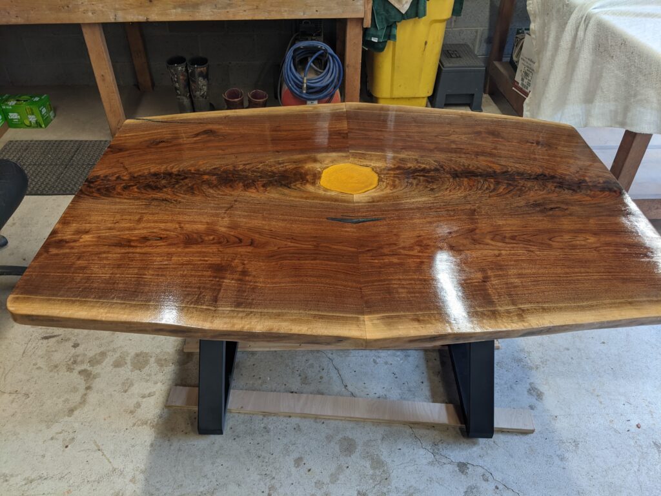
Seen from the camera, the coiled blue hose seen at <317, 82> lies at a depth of 405.7 centimetres.
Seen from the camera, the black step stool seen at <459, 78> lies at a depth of 439.4 centimetres.
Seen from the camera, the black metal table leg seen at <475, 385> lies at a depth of 266.8 centimetres.
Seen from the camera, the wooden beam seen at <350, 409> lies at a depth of 275.3 centimetres.
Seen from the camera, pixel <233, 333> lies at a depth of 205.8 centimetres.
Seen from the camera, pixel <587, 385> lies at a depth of 288.0 centimetres.
